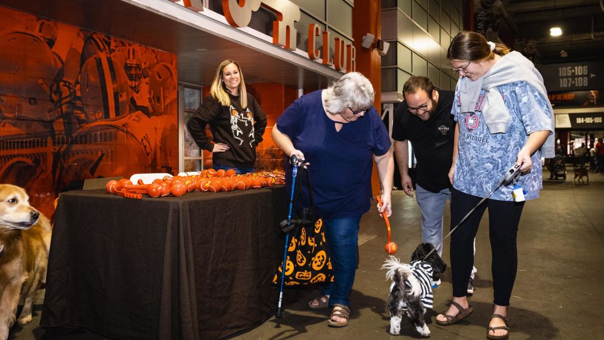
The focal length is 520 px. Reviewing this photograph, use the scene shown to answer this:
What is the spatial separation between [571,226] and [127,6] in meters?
6.73

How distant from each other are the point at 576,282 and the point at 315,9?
712 centimetres

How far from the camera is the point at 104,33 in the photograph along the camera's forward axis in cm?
609

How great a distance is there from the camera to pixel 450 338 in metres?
3.04

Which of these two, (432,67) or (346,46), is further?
(432,67)

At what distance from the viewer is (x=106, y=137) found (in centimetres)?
613

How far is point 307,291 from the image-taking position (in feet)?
12.8

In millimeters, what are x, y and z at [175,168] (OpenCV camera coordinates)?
(-1862, -18, 7566)

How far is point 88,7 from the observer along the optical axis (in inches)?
198

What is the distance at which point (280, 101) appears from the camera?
1012 cm

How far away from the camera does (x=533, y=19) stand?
79.8ft

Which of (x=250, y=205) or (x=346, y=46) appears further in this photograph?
(x=346, y=46)

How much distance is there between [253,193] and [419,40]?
43.3ft

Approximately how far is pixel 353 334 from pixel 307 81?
24.8 feet

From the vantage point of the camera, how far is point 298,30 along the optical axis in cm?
907

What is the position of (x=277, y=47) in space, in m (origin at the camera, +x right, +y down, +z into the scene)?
(-0.38, -1.90, 8.00)

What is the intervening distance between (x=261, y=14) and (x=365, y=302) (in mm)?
5474

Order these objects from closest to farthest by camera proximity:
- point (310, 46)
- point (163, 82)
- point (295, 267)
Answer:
point (295, 267) < point (163, 82) < point (310, 46)

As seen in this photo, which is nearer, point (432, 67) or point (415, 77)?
point (415, 77)

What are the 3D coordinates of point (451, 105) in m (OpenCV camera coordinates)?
(1.06, -0.46, 3.68)

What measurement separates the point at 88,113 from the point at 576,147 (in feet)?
143

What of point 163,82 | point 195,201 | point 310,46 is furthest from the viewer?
point 310,46

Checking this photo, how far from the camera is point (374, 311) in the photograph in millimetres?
3553
